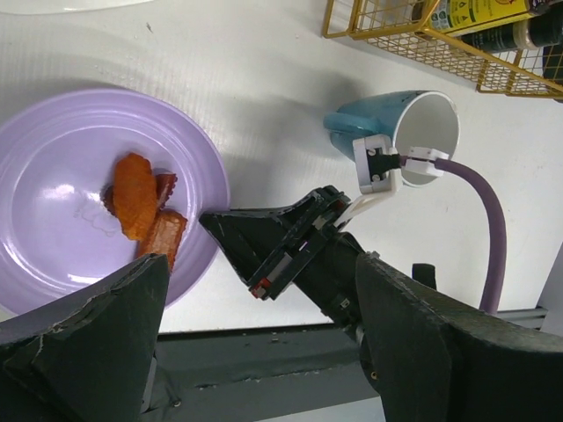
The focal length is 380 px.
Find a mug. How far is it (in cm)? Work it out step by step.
Pixel: (359, 119)
Endpoints: (326, 127), (458, 122)
Apparent size = √((458 − 326)² + (127 − 122)²) = 132 px
Physical size ≈ 11.8 cm
Depth = focal length × physical size / apparent size = 380 × 11.8 / 132 = 34.0 cm
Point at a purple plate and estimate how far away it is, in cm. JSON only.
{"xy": [43, 241], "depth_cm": 30.7}
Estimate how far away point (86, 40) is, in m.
0.279
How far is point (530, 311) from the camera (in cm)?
75.5
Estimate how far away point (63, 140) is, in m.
0.291
